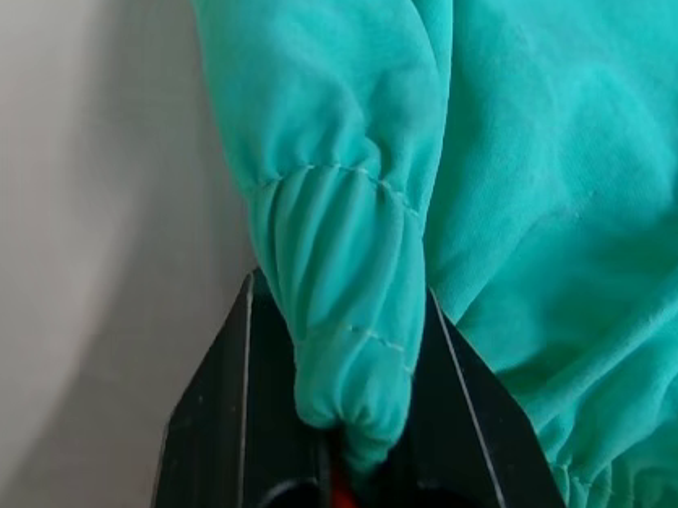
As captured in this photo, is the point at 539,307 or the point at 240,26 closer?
the point at 240,26

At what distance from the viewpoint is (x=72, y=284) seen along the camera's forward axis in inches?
3.46

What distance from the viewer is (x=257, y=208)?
2.83 inches

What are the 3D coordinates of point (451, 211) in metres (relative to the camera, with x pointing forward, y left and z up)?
(0.095, -0.017, 0.006)

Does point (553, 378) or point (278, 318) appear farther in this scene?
point (553, 378)

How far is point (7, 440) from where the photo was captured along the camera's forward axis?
3.32 inches

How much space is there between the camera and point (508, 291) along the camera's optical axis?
0.103m

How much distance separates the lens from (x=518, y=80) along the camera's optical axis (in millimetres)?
103

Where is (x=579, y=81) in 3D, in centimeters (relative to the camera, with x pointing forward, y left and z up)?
(11.5, -4.3, 3.1)

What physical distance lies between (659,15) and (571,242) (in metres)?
0.060

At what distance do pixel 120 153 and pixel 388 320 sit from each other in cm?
5.0

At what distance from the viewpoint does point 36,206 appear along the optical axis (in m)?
0.087

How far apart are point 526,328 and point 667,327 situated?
2.8 centimetres

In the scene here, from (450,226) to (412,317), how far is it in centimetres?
3.1

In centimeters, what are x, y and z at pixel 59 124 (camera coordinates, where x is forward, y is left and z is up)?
(8.8, 4.1, 1.9)

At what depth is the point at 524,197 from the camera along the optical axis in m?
0.100

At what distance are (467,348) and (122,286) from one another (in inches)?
1.95

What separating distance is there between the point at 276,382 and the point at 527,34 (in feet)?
0.261

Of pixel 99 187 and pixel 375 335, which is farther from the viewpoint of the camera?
pixel 99 187

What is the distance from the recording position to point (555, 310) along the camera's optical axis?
0.107 m

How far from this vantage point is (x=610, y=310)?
0.110 metres
